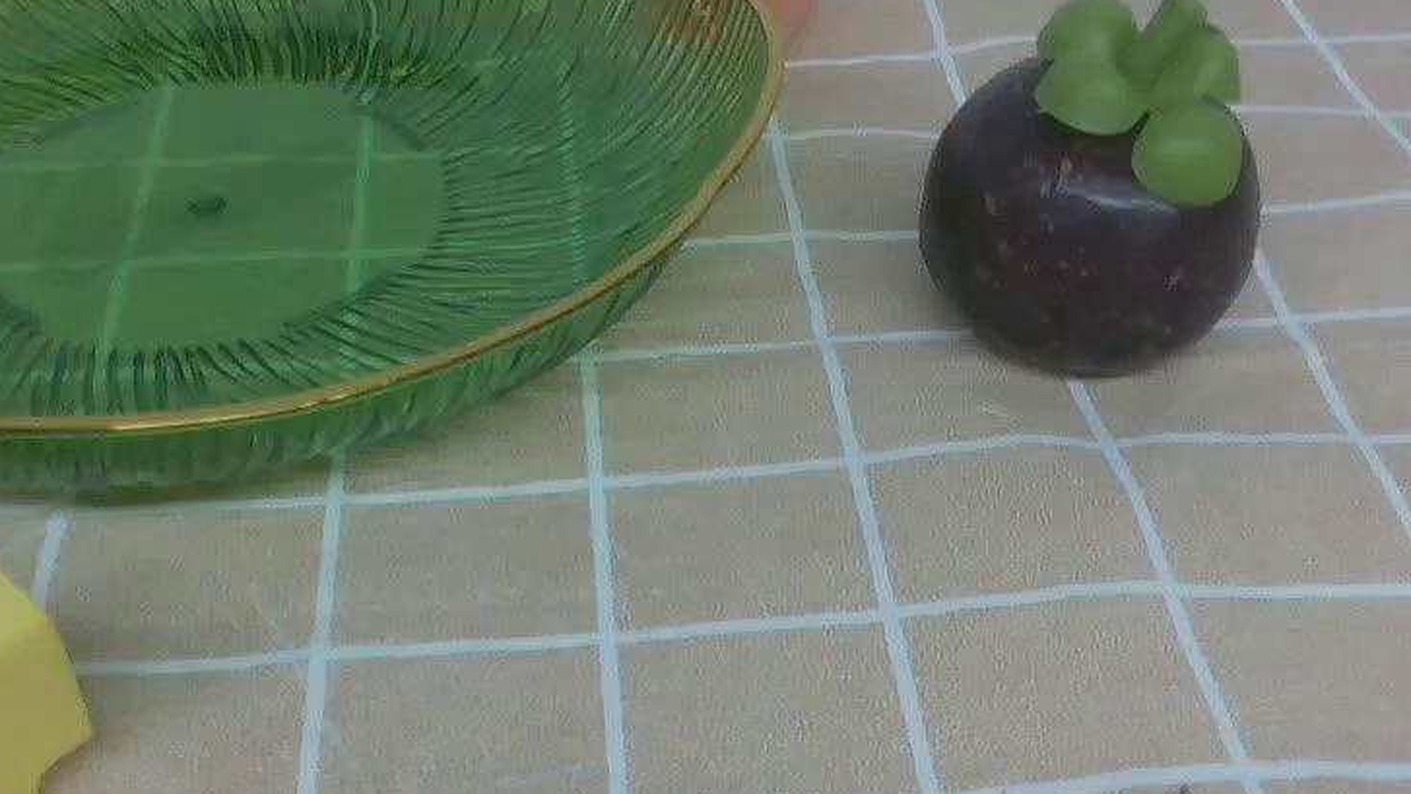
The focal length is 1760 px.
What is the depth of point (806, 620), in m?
0.298
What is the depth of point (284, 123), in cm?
41.6
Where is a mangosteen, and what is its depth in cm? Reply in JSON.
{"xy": [1087, 208], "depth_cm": 31.6}
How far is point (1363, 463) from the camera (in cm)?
32.7
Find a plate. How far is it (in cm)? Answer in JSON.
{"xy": [164, 146], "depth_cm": 40.8}
